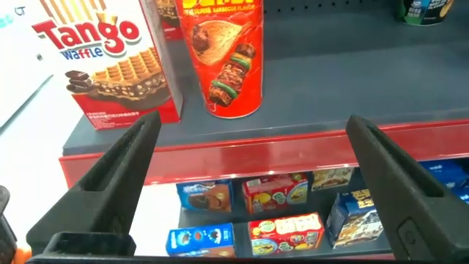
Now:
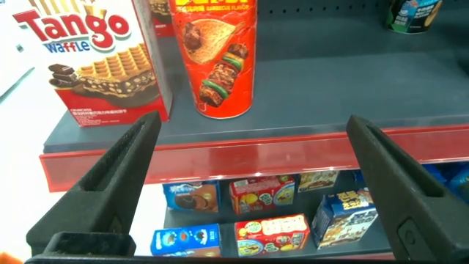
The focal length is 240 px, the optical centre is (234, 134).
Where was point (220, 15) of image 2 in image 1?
[226, 16]
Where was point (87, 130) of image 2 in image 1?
[102, 133]
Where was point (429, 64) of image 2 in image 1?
[445, 56]
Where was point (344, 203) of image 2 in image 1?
[359, 201]
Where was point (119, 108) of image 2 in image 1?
[131, 111]
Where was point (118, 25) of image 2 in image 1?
[128, 30]
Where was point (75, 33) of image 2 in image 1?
[88, 40]
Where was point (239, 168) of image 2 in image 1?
[251, 166]
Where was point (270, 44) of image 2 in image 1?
[278, 42]
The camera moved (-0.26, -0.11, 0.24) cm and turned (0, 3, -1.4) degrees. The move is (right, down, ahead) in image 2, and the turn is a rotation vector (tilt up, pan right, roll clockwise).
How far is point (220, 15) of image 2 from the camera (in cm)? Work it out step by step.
In image 1: (226, 16)
Lens distortion: small
Without the rotation = (226, 16) rotated by (0, -3, 1.4) degrees = (216, 15)
Disparity in x = 216 − 220 = -4 px, too small to triangulate
Depth by eye ≈ 18.6 cm
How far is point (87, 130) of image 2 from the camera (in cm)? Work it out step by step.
In image 1: (102, 133)
Lens distortion: small
Without the rotation = (102, 133) rotated by (0, -3, 1.4) degrees = (85, 129)
Disparity in x = 85 − 87 = -2 px, too small to triangulate
Depth by eye ≈ 23.1 cm
